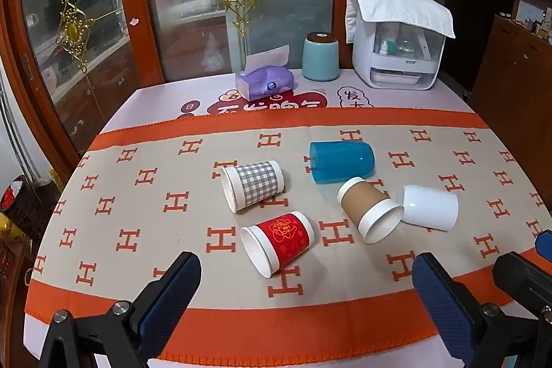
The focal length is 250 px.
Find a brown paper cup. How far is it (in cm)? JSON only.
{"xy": [376, 215], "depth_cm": 31.5}
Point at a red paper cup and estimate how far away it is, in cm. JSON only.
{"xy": [271, 243], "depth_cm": 28.9}
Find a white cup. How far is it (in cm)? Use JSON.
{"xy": [428, 208], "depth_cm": 34.5}
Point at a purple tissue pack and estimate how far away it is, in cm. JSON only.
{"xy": [264, 82], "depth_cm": 60.8}
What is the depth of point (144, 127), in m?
0.554
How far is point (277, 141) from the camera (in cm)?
51.1
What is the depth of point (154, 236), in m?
0.353
